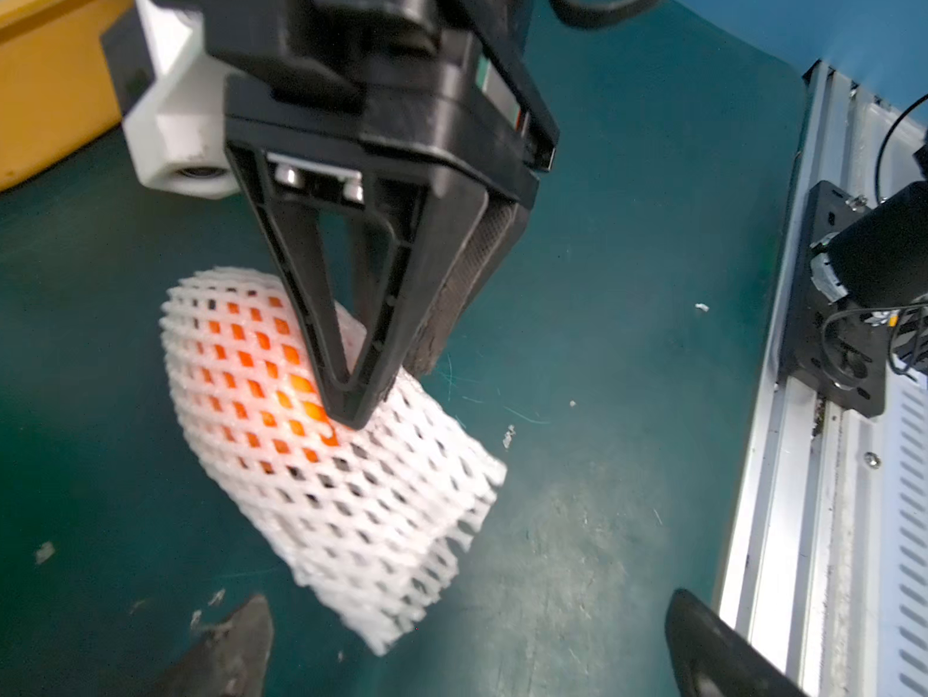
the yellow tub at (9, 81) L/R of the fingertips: left
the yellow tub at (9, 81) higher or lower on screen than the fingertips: higher
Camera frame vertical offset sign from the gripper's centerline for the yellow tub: up
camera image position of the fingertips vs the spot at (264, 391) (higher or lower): lower
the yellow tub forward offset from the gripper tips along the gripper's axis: 11.4 cm
